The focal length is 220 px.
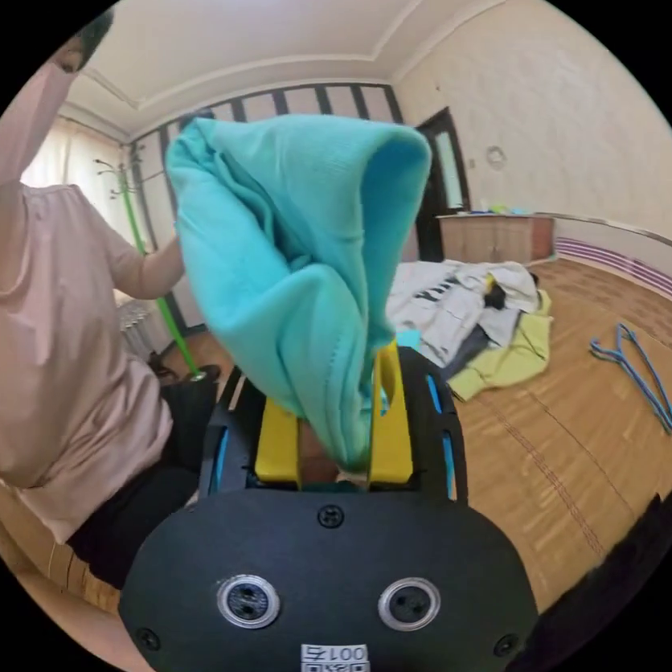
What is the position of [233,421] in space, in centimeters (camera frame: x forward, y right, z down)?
(7.0, -3.5, 3.0)

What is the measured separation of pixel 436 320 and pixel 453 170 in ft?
8.633

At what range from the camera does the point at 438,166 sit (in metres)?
2.149

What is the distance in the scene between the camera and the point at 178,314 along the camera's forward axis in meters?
2.741

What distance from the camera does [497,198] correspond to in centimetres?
160.2

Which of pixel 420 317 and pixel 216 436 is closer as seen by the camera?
pixel 216 436

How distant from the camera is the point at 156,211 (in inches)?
79.46

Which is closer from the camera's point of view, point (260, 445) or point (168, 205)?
point (260, 445)

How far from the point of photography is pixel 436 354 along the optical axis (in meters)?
0.453

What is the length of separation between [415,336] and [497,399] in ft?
0.680

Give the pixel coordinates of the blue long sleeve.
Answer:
[293, 268]

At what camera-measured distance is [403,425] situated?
0.071 m

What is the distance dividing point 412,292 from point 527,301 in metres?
0.326

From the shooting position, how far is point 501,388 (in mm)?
348

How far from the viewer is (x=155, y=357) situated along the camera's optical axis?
5.145ft

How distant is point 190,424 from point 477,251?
2.253 meters

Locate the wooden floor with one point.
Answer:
(582, 461)

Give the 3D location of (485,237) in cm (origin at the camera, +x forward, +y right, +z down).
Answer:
(157.0, 127.7, -83.3)

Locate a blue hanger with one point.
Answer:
(647, 385)

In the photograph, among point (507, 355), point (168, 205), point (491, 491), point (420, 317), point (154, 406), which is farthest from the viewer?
point (168, 205)
